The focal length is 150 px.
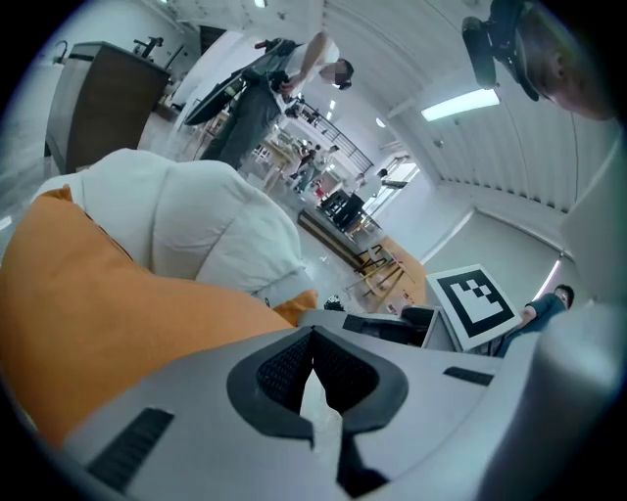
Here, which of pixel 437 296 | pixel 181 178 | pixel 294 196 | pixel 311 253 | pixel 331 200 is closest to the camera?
pixel 437 296

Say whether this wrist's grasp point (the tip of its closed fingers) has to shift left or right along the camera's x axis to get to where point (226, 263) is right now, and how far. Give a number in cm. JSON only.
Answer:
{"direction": "left", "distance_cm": 22.8}

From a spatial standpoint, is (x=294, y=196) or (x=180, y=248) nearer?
(x=180, y=248)

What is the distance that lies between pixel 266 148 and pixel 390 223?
10.730ft

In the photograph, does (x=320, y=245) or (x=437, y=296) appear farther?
(x=320, y=245)

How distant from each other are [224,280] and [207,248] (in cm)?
9.7

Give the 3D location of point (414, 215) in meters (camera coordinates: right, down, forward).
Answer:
(2.335, -0.807, 2.921)

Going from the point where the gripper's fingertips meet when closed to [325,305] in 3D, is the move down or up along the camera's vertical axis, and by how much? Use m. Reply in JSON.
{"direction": "down", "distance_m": 0.416}

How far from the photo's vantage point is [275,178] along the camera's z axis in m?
2.234

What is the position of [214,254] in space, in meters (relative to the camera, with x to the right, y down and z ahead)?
(-0.258, 0.010, 0.351)

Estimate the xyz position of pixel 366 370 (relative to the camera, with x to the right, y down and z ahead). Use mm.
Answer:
(28, 61, 61)

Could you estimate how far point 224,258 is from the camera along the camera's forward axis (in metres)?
0.353

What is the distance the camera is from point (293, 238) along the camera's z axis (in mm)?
441

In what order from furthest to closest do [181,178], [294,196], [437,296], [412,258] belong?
[294,196], [412,258], [181,178], [437,296]

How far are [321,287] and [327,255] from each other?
925 mm

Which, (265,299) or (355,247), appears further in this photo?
(355,247)

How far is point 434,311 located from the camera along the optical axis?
0.077 meters

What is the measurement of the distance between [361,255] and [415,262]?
115.4 cm

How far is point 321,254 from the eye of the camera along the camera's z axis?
7.153ft

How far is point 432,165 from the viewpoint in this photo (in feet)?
7.955

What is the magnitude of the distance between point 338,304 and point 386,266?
176.3cm

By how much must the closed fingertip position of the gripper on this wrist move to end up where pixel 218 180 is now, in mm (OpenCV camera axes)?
(-247, -236, 215)

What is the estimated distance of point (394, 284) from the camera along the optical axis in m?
1.644

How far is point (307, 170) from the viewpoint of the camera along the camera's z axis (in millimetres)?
3457

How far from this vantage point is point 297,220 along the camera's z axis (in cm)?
256.7

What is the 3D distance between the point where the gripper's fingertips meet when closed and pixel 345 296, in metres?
1.704

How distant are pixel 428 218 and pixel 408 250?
0.820 metres
